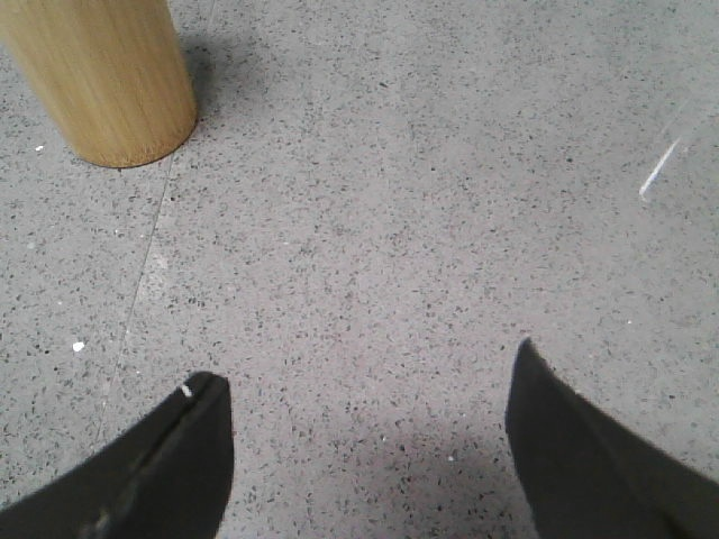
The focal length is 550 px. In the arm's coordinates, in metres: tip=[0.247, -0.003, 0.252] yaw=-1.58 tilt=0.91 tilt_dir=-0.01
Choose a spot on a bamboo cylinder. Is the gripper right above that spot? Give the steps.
Bamboo cylinder: pixel (101, 74)
Going straight down, the gripper lands at: (369, 506)
Gap right in the image ≈ -0.124 m
Gap up in the image ≈ 0.180 m
Image right, in the arm's axes = (cos(yaw), sin(yaw)) = (cos(-1.58), sin(-1.58)) = (-0.009, -1.000)
Image up, in the arm's axes = (-sin(yaw), cos(yaw)) = (1.000, -0.009)
Move = gap right · image right + gap up · image up = -0.124 · (-0.009, -1.000) + 0.180 · (1.000, -0.009) = (0.181, 0.122) m
Goal = tip + move = (0.247, -0.003) + (0.181, 0.122) = (0.428, 0.119) m
Length of the move = √(0.181² + 0.122²) = 0.218 m
Lined up (within 0.02 m)? 0.218 ≥ 0.02, so no
